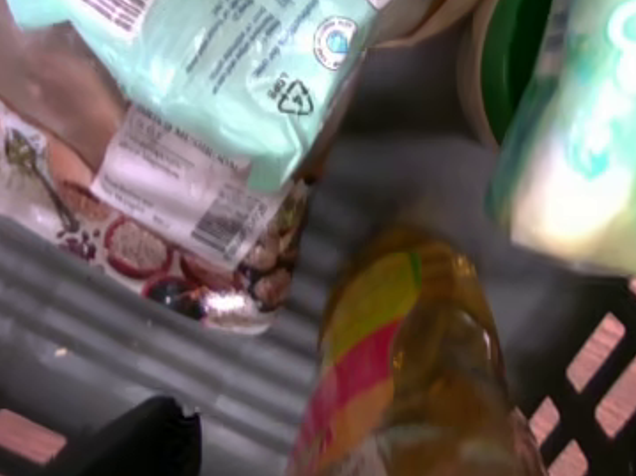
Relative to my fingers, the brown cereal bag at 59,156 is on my left.
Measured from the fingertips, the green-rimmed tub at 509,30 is 7.8 cm away.
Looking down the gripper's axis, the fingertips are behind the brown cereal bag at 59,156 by 9.7 cm.
